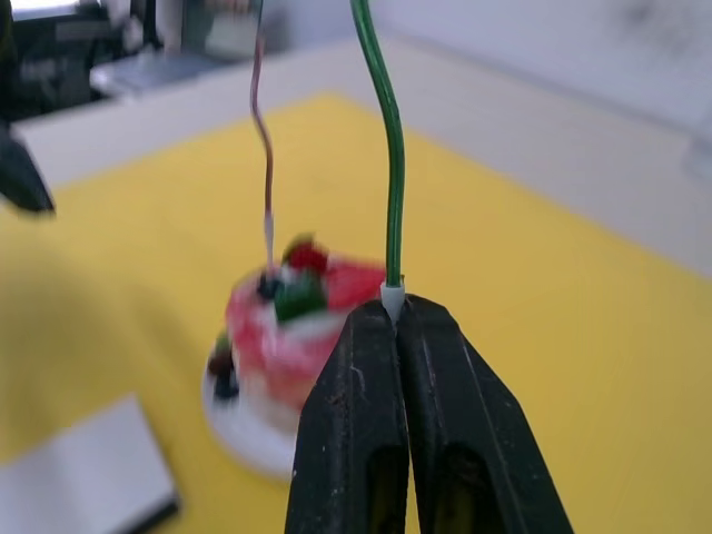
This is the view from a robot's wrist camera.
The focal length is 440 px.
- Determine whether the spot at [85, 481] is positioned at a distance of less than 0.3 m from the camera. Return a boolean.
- true
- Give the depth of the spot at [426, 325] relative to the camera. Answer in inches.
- roughly 3.1 in
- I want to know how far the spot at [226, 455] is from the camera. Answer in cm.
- roughly 22.1 cm
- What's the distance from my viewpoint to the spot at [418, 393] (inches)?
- roughly 2.6 in
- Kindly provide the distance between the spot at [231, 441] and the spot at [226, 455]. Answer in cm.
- roughly 1.1 cm
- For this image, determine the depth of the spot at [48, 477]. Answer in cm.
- roughly 20.6 cm
